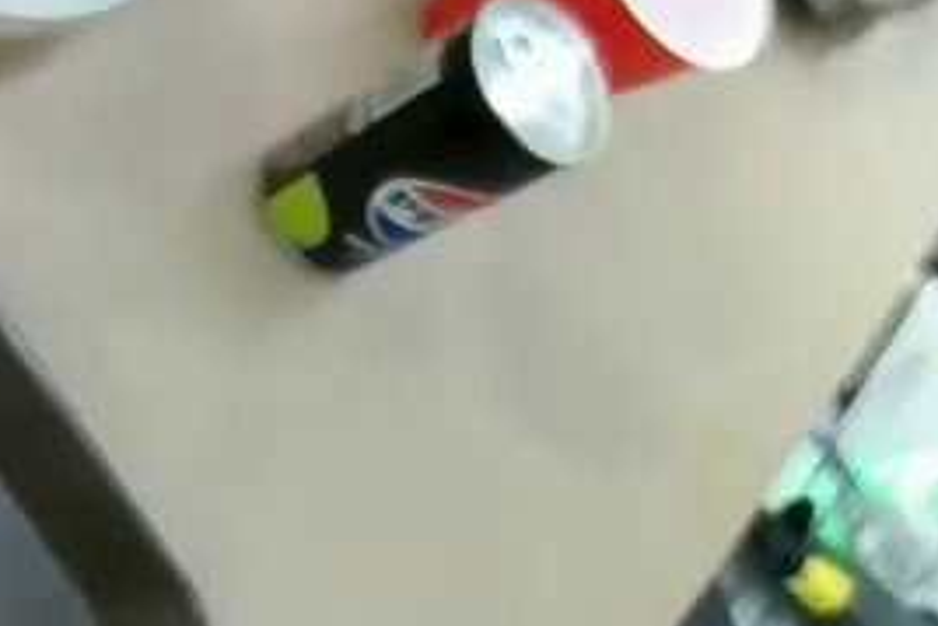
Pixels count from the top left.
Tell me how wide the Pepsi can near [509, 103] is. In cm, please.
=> It's about 4.6 cm across.
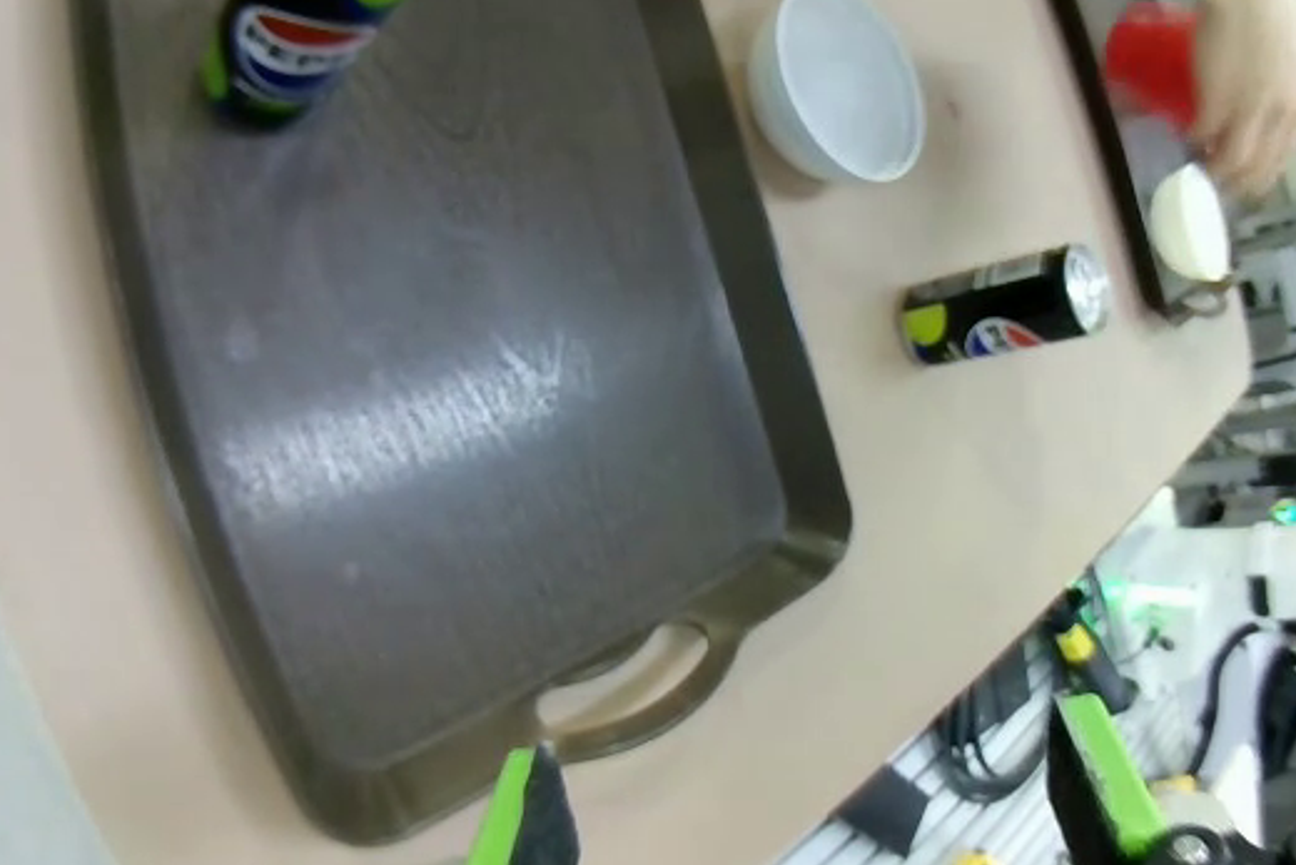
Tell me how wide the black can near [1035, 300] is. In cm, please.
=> It's about 4.8 cm across.
